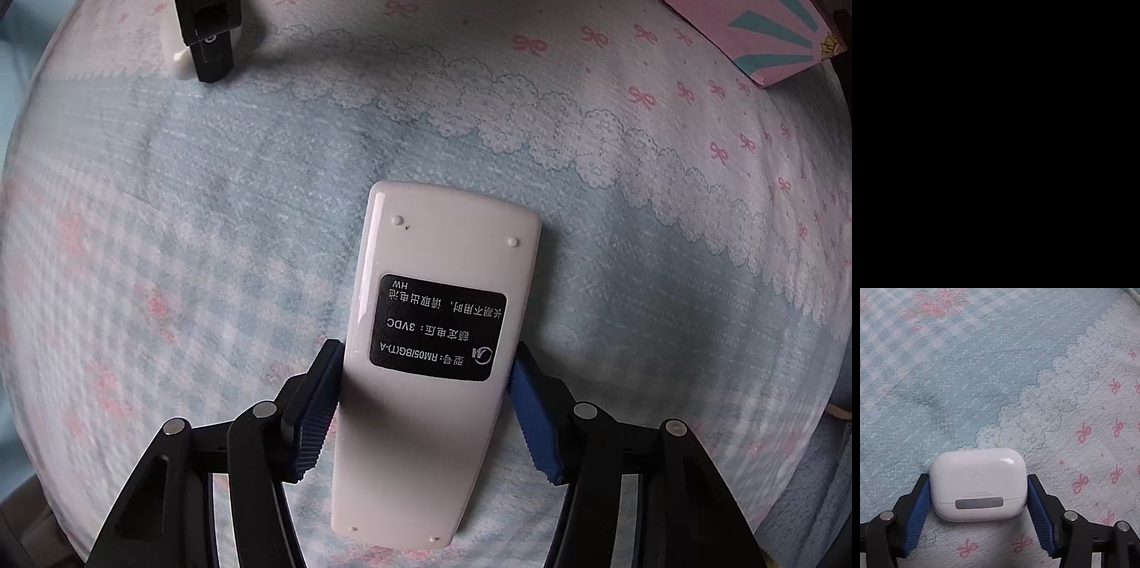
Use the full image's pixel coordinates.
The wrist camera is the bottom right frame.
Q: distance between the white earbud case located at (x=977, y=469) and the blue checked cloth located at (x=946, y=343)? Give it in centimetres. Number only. 10.0
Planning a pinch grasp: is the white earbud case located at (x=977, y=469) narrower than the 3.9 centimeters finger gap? no
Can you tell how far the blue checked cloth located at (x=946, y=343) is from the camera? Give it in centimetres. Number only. 13.7
